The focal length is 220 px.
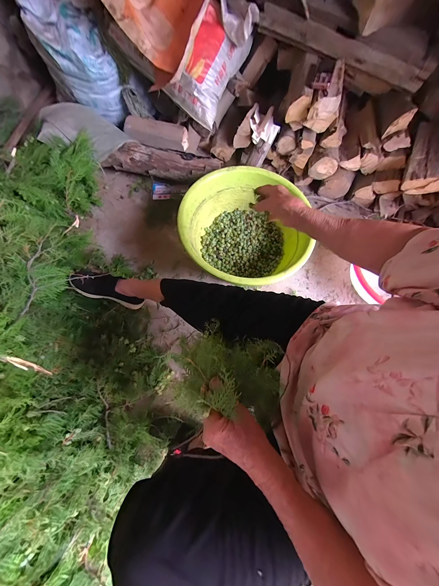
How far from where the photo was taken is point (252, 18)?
2.212 feet

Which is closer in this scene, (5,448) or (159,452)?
(5,448)

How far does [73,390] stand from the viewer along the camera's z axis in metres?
0.650

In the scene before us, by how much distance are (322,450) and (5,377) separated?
661 millimetres

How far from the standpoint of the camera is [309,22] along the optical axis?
635 millimetres

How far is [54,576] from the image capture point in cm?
48.5

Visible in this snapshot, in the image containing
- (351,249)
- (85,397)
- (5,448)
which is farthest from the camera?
(85,397)

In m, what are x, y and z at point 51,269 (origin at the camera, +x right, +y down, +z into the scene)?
(-0.453, -0.062, 0.591)

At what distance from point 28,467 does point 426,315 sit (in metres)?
0.733

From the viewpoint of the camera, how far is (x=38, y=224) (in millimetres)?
564

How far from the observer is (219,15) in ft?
2.243

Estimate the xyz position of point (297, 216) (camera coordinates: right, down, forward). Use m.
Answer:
(0.147, -0.144, 0.416)

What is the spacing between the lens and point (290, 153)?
0.863 m

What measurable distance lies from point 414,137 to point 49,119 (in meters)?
1.299

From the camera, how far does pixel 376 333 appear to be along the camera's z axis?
249mm

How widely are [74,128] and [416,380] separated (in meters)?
1.206

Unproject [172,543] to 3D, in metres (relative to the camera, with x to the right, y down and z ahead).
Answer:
(-0.057, 0.301, 0.265)

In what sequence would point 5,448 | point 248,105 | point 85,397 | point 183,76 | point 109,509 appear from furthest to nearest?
point 248,105
point 183,76
point 85,397
point 109,509
point 5,448

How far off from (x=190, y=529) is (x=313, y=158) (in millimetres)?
1085

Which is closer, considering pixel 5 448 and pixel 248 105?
pixel 5 448

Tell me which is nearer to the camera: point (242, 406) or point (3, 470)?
point (242, 406)

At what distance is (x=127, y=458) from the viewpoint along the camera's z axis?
54.6 cm

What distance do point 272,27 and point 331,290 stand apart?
0.880 metres
